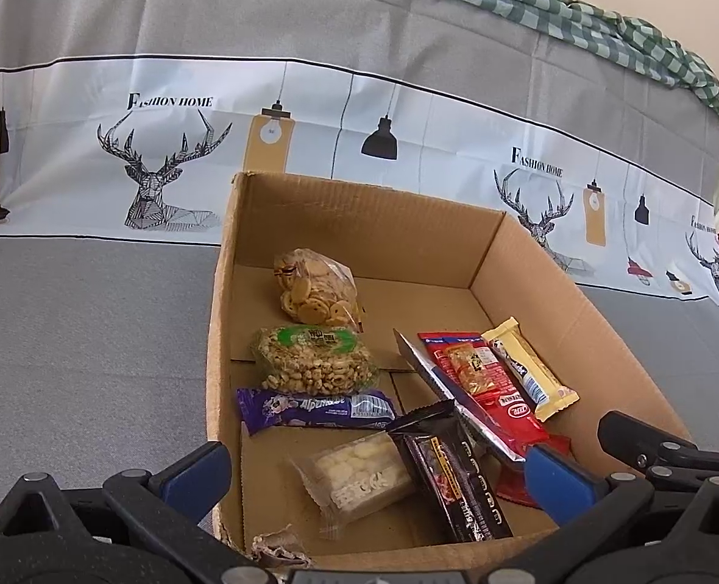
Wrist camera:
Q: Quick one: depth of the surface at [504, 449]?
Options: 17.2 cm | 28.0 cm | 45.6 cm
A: 28.0 cm
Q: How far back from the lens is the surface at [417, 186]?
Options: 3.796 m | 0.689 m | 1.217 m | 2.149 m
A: 0.689 m
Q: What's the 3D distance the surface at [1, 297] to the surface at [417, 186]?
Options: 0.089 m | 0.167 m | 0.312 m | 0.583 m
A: 0.583 m
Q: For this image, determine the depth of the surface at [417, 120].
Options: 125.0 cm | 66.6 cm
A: 66.6 cm
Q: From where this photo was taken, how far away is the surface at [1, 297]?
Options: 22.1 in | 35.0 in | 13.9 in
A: 13.9 in
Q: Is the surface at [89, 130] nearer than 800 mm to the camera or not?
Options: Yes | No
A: Yes
